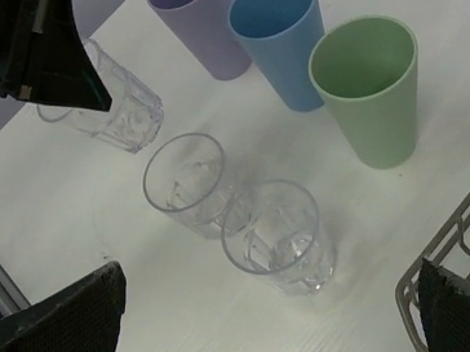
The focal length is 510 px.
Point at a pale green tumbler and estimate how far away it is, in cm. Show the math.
Position in the image: (364, 62)
Edge pixels: (363, 17), (363, 161)
Apparent size = 161 - 17 = 144 px
Physical size: about 13.1 cm
Distance from the camera = focal length * physical size / apparent size = 510 * 13.1 / 144 = 46.4 cm
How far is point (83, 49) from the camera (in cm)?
38.5
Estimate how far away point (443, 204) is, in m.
0.46
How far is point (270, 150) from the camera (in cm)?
54.8
